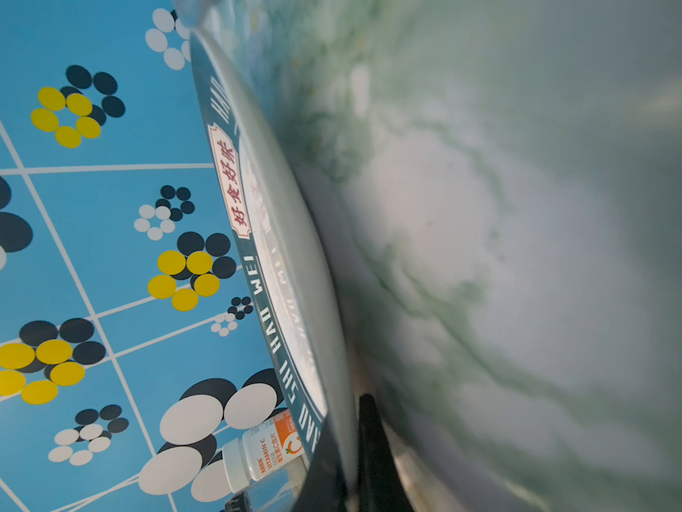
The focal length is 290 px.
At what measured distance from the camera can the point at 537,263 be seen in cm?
3.5

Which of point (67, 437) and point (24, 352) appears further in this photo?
point (67, 437)

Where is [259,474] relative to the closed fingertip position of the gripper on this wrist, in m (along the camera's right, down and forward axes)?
(-0.078, 0.146, 0.180)

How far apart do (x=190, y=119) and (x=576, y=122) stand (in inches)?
12.58

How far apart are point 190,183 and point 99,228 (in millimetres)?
92

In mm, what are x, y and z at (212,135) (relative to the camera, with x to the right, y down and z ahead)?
(-67, -58, 146)

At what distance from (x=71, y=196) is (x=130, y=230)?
50mm

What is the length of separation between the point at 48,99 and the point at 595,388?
35.6 cm

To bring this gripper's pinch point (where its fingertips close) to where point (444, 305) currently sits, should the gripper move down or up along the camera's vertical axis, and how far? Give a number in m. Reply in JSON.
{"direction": "up", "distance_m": 0.041}

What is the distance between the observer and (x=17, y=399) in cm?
29.2

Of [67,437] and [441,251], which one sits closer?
[441,251]

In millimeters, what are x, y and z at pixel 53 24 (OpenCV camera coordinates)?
(-221, -166, 215)

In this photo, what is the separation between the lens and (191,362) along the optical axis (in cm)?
36.3

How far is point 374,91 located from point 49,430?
0.466 meters

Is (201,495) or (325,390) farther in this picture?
(201,495)

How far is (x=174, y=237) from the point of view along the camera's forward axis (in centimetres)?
30.4

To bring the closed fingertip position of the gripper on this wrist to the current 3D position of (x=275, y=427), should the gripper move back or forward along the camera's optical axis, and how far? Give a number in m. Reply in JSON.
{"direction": "forward", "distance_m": 0.195}

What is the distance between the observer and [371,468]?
0.065m

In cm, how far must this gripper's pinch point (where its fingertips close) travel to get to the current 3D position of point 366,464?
3.0

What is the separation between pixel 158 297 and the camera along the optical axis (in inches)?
12.51

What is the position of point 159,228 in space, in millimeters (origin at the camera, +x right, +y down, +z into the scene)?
(-189, -28, 295)

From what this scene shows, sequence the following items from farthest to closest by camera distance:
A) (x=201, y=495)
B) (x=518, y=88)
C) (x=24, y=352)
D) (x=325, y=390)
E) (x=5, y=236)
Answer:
(x=201, y=495), (x=24, y=352), (x=5, y=236), (x=325, y=390), (x=518, y=88)

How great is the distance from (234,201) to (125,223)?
0.603 feet

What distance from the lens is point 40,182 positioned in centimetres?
24.2

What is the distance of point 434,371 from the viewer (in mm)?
59

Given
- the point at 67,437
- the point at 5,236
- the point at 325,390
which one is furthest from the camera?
the point at 67,437

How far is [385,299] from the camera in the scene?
2.70 inches
